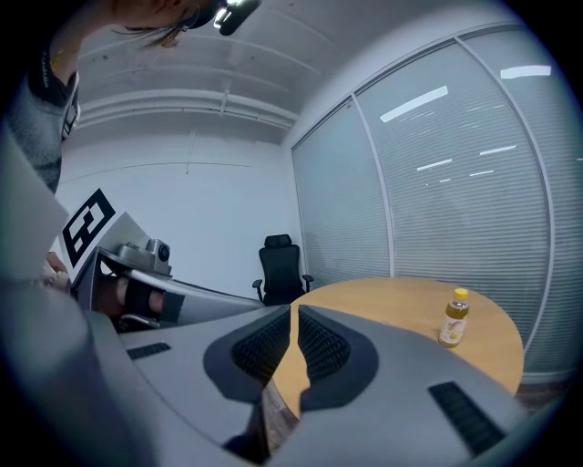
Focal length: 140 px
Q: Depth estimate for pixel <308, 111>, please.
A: approx. 138.0 centimeters
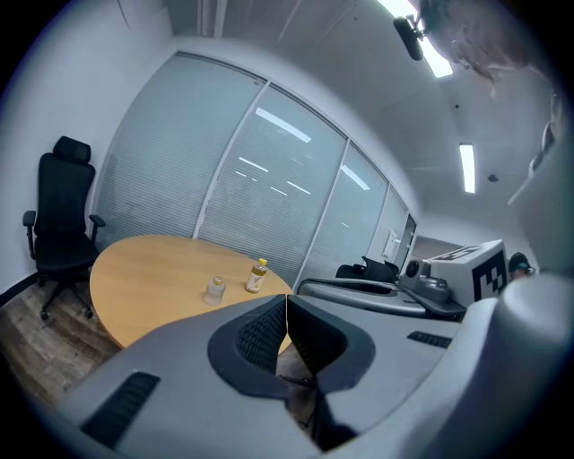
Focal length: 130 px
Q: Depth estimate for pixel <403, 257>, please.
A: approx. 284.7 centimeters
